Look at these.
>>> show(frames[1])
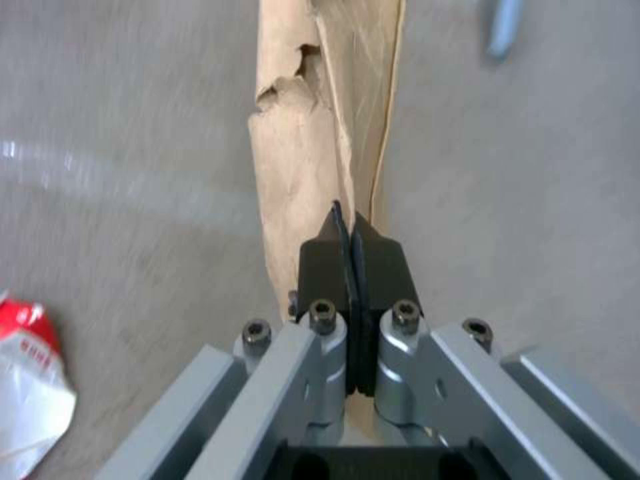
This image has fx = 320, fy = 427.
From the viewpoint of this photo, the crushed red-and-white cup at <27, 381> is 12 in away.
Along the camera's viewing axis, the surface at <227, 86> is 20 in out.
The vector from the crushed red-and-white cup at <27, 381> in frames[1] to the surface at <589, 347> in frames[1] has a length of 26 in.
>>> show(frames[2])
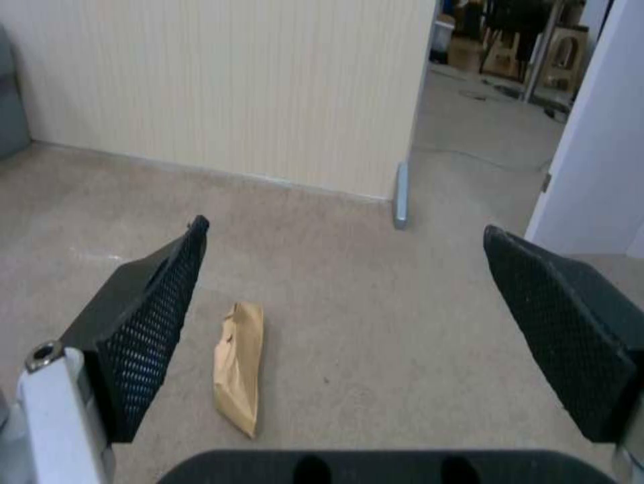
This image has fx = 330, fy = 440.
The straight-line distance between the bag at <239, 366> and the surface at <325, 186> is 26 in.
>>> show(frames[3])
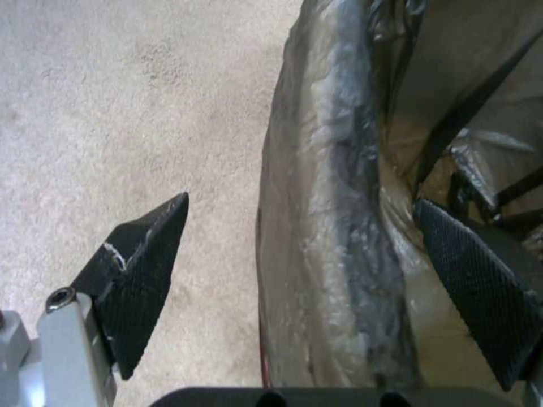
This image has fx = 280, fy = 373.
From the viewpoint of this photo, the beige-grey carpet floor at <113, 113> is 13 in away.
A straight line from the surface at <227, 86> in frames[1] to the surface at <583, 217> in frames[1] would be 23 in long.
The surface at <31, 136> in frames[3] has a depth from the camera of 12 in.
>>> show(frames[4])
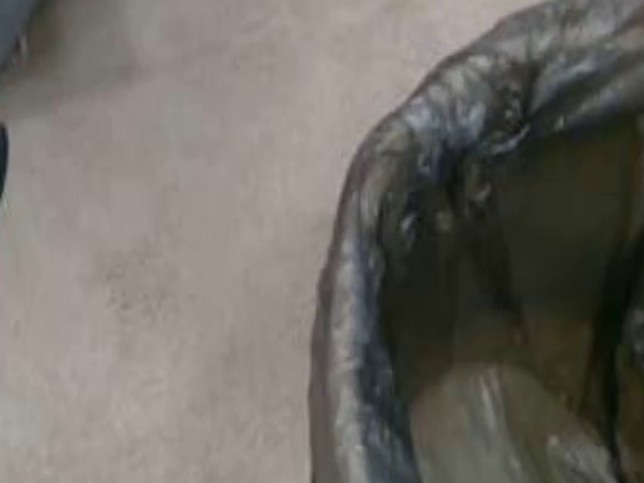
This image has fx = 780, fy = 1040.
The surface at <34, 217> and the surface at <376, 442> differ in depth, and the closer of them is the surface at <376, 442>.
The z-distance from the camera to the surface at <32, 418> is 21 in.
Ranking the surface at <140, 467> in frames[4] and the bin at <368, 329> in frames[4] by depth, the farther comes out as the surface at <140, 467> in frames[4].
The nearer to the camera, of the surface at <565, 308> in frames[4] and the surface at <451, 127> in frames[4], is the surface at <451, 127> in frames[4].
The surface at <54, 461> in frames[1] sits 13 in from the camera.
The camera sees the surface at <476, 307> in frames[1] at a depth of 17 in.
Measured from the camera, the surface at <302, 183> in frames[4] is 25 in away.
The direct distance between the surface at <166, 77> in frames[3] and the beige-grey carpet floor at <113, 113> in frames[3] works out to 3 in.
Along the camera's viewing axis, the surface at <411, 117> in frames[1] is 21 in out.
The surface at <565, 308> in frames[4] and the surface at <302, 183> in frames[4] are 10 in apart.
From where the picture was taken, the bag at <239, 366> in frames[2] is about 21 in away.
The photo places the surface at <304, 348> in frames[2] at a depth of 25 in.
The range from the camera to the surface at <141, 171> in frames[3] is 12 in.
